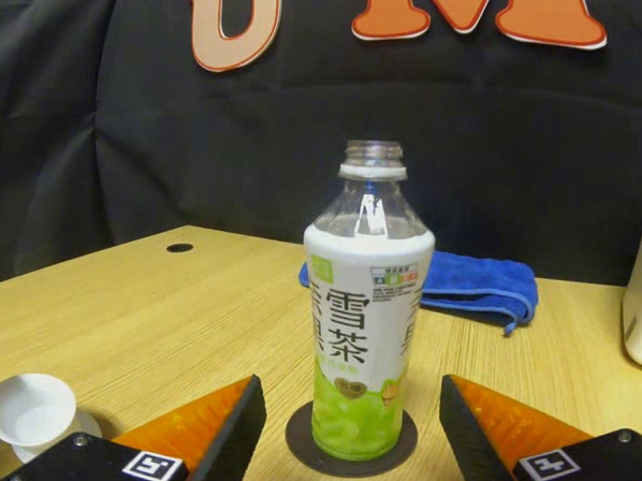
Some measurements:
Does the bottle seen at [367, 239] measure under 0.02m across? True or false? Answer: false
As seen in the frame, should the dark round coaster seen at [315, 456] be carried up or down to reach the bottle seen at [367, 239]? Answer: up
